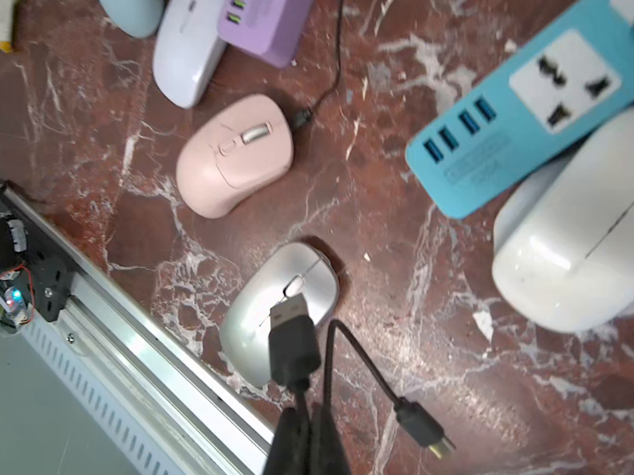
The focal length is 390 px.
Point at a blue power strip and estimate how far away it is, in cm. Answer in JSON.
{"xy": [503, 131], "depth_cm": 19.6}
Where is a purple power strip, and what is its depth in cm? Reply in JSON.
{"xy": [264, 17], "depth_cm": 25.7}
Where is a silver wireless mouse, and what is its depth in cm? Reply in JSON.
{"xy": [298, 270], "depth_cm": 26.3}
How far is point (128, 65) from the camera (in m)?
0.36
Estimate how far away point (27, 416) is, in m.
0.44
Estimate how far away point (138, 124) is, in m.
0.35
